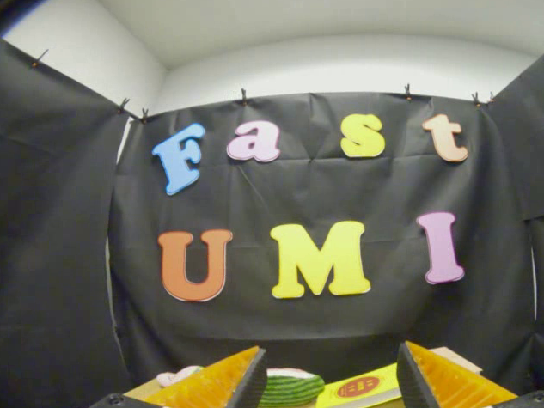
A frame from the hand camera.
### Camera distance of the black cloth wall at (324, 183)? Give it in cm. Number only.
99.8

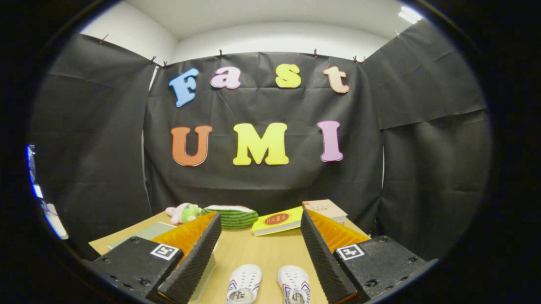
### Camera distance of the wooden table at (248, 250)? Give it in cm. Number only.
51.4

